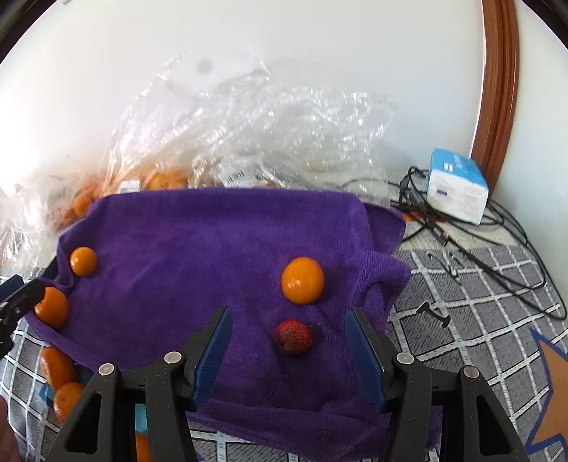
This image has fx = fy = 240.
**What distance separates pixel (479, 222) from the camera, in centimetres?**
24.4 cm

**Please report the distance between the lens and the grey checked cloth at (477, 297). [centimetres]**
16.3 cm

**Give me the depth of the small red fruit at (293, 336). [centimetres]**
13.3 cm

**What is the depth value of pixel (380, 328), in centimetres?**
12.3 cm

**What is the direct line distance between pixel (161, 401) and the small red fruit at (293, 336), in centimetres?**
9.6 cm

